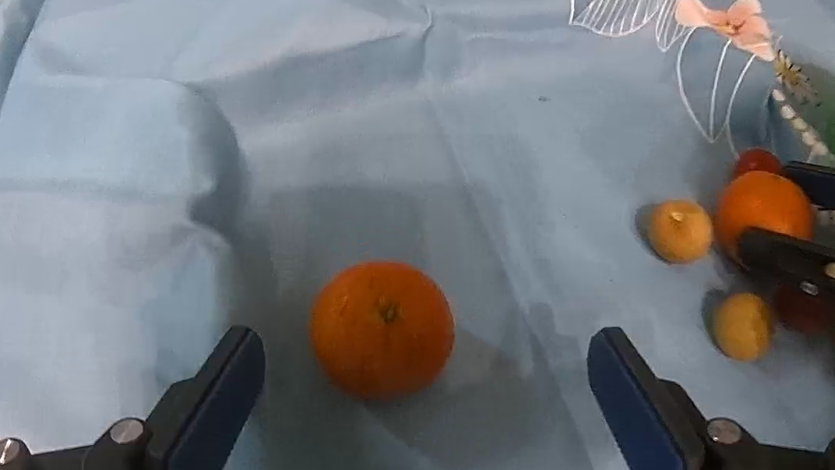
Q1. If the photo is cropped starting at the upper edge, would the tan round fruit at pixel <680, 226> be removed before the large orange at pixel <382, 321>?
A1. Yes

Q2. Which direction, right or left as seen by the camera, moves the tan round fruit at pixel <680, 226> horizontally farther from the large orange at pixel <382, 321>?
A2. Right

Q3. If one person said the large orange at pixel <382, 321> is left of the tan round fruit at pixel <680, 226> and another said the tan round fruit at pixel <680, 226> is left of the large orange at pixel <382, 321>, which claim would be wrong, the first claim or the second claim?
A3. The second claim

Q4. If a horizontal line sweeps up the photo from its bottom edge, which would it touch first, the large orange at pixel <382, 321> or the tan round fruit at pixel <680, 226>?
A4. The large orange

